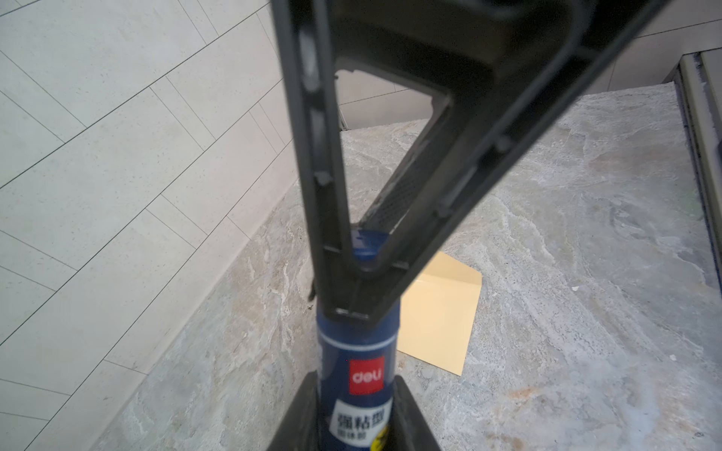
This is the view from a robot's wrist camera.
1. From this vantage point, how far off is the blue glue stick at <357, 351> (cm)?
About 7.1 cm
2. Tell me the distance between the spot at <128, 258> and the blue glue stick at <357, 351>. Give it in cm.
About 57.6 cm
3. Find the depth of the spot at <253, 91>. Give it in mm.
About 614 mm
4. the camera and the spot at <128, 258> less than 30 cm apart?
No
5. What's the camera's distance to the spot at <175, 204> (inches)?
About 20.5 in
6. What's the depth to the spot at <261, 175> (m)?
About 0.664 m
